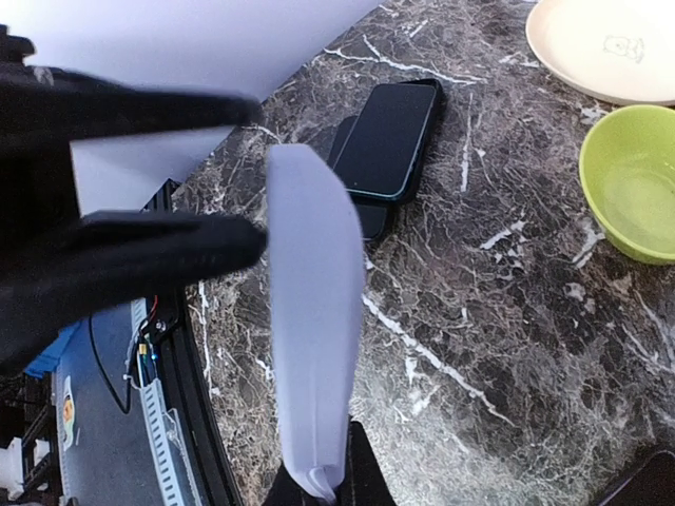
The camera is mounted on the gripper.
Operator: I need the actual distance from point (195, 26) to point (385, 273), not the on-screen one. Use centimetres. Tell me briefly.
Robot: Straight line: 46 centimetres.
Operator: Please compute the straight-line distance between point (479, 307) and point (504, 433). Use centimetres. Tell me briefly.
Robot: Straight line: 9 centimetres.
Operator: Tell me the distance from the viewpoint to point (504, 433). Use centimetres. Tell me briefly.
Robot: About 20 centimetres from the camera.
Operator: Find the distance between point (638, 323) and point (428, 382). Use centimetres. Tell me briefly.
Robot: Roughly 15 centimetres in a straight line.
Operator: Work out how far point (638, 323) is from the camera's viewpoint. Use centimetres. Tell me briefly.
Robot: Maybe 17 centimetres.
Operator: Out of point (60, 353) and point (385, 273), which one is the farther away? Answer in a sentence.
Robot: Point (60, 353) is further.
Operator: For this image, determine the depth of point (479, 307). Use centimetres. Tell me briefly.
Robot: Approximately 24 centimetres.
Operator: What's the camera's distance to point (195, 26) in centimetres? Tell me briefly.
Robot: Somewhere near 44 centimetres.
